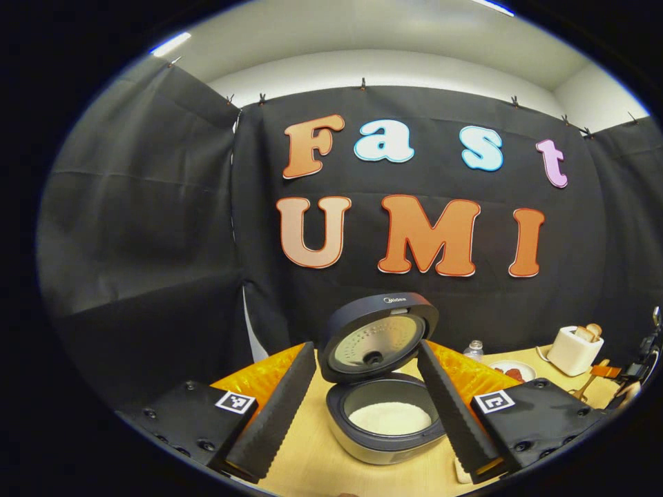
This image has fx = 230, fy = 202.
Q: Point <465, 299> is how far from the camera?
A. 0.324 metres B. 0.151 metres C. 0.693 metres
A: C
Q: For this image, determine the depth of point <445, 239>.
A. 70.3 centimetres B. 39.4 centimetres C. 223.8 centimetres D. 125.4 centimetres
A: A
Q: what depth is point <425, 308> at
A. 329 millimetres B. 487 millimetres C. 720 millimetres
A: A
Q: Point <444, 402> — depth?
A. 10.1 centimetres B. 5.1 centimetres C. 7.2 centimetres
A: C
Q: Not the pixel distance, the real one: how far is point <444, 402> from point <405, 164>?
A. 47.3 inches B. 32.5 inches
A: B
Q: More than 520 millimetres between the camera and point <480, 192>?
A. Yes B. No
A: A
